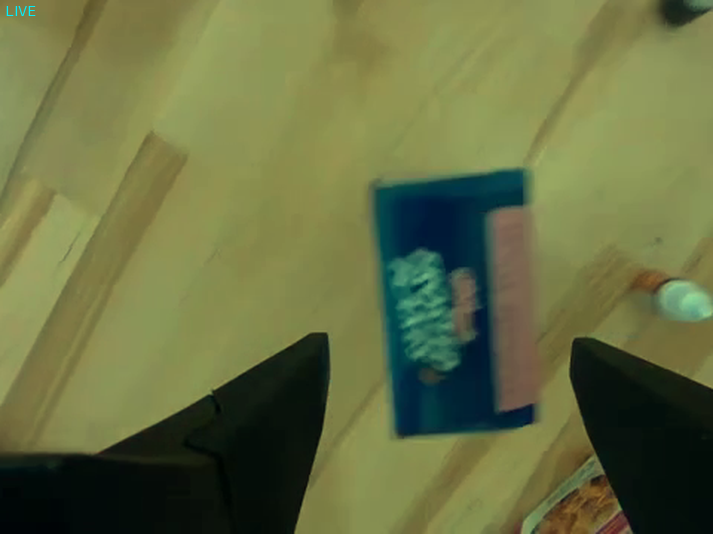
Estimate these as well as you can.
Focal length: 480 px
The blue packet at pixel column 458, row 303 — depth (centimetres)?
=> 12.2cm
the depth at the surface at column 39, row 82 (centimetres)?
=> 24.7cm
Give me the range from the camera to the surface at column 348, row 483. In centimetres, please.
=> 27.0cm
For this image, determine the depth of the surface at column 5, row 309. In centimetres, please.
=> 26.8cm
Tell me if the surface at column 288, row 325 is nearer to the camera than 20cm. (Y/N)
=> N
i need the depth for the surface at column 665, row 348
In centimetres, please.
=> 24.1cm
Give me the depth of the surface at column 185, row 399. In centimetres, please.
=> 26.9cm
